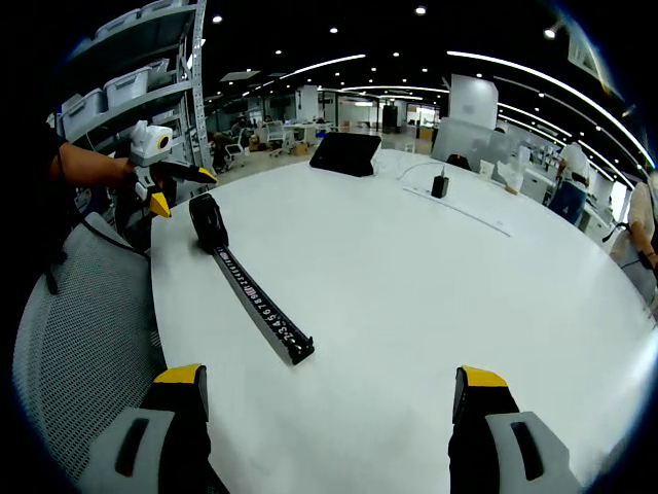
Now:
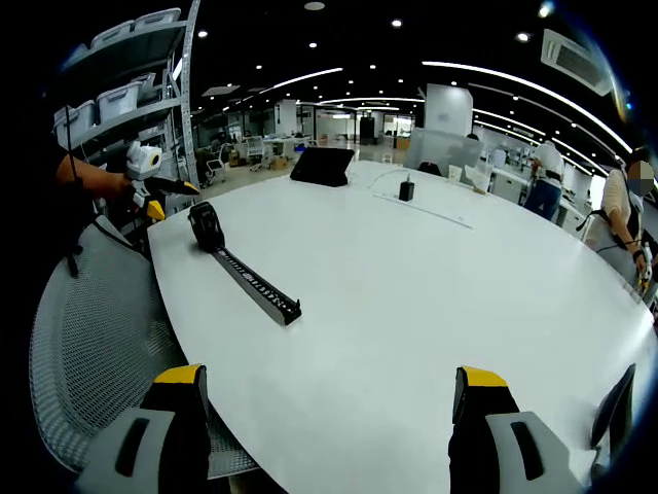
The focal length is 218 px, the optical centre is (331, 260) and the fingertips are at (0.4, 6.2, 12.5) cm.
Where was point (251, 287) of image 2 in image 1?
[252, 305]
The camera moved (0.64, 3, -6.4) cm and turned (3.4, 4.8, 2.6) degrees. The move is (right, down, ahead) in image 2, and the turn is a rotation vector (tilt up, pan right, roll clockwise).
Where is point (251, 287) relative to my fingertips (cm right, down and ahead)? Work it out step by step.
Match in image 1: (252, 305)
Lens distortion: small
Without the rotation = (252, 305) rotated by (-3.4, -4.8, -2.6) degrees = (232, 325)
Disparity in y = 325 - 287 = 38 px
Pixels from centre = 325 - 260 = 65 px
Depth = (focal length * move down - pixels from centre * move ahead) / disparity = (218 * 3 - 65 * (-6.4)) / 38 = (654 - (-416)) / 38 = 1070 / 38 = 28.2 cm
Right of the camera ~ -11.0 cm
Down from the camera ~ 3.7 cm
From the fingertips = (right, down, depth) - fingertips = (-11.0, 3.7, 28.2) - (0.4, 6.2, 12.5) = (-11.4, -2.5, 15.7) cm
If I closed now, would that point be between the fingertips? no
